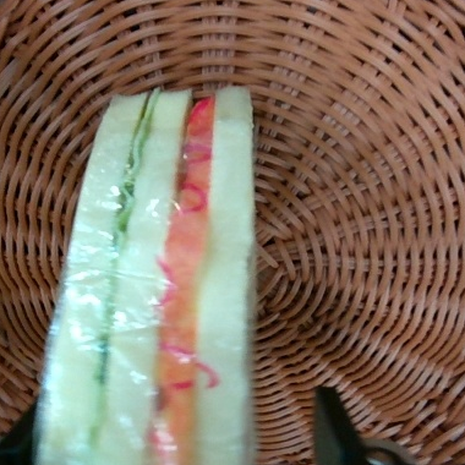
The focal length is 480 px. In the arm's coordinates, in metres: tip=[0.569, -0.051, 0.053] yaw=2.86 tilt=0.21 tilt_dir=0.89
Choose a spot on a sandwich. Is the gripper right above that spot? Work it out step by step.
Sandwich: pixel (157, 351)
Going straight down, the gripper lands at: (209, 336)
Gap right in the picture ≈ -0.003 m
Gap up in the picture ≈ 0.042 m (as if seen from straight overhead; perspective puts the point's pixel below the landing spot)
Picture right, in the arm's axes = (cos(yaw), sin(yaw)) = (cos(2.86), sin(2.86)) = (-0.961, 0.278)
Picture up, in the arm's axes = (-sin(yaw), cos(yaw)) = (-0.278, -0.961)
Move = gap right × picture right + gap up × picture up = -0.003 × (-0.961, 0.278) + 0.042 × (-0.278, -0.961) = (-0.009, -0.041) m
Goal = tip + move = (0.569, -0.051) + (-0.009, -0.041) = (0.560, -0.092) m
Distance to move = √((-0.009)² + (-0.041)²) = 0.042 m
Lined up (within 0.02 m)? 0.042 ≥ 0.02, so no
